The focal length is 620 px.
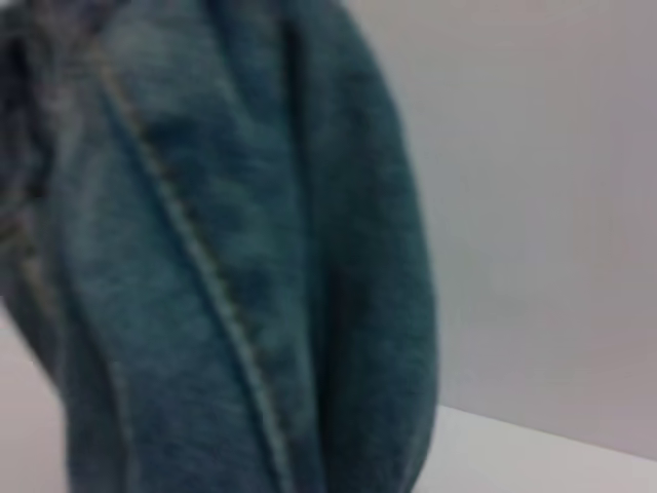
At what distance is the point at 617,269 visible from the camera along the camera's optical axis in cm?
34.1

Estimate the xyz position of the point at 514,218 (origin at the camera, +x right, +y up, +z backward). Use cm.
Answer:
(10.3, 1.7, -35.9)

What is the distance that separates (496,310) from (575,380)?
0.061 m

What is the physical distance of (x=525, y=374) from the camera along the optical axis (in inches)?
15.43

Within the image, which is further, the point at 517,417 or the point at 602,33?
the point at 517,417

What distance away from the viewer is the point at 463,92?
34.8cm

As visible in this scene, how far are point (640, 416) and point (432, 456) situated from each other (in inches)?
4.80

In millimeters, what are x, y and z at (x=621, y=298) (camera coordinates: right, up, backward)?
(157, -28, -345)

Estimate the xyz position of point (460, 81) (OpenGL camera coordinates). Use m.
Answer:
(0.069, 0.092, -0.347)

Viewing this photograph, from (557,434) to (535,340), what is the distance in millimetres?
66

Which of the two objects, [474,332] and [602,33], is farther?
[474,332]

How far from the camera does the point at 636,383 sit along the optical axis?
0.359m

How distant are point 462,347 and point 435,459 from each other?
74mm

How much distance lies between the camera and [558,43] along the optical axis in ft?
1.038

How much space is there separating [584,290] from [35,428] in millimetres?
366

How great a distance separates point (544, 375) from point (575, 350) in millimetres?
27

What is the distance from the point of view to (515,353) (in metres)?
0.390

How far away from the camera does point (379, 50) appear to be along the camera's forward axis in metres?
0.363

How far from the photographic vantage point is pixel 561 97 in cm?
32.4

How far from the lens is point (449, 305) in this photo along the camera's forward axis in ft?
1.318
